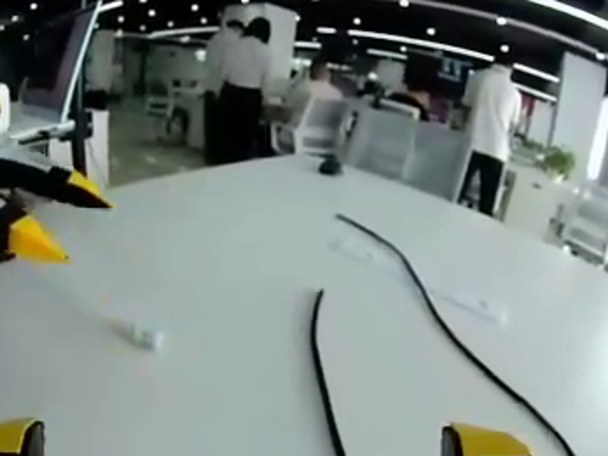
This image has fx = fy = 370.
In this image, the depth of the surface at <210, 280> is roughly 44.8 cm.
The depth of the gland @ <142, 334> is 33.0 cm.
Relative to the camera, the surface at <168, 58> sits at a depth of 481.6 cm.
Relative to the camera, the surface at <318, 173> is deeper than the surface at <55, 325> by 76.7 cm.
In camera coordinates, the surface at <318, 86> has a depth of 294.6 cm.
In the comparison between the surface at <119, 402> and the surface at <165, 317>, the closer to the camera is the surface at <119, 402>.
